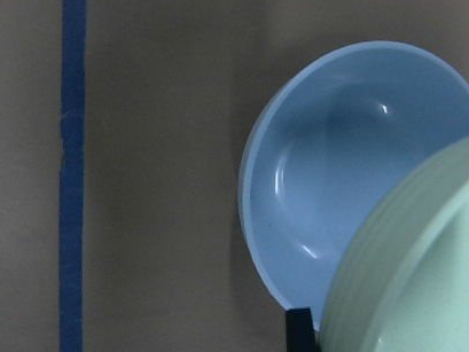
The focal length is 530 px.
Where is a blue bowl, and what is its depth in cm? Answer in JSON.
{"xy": [375, 107], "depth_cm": 27.8}
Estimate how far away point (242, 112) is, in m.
0.27
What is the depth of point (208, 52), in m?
0.26
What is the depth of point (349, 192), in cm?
28.7
